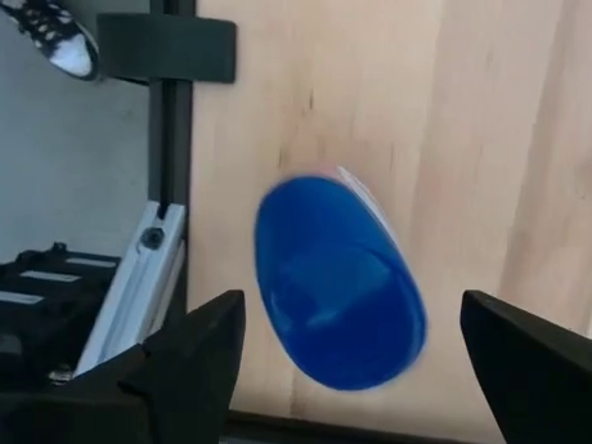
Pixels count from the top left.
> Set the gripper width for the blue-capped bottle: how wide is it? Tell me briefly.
3.9 centimeters
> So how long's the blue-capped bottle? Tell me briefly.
6.3 centimeters end to end.
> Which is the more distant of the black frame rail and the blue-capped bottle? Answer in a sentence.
The black frame rail is deeper.
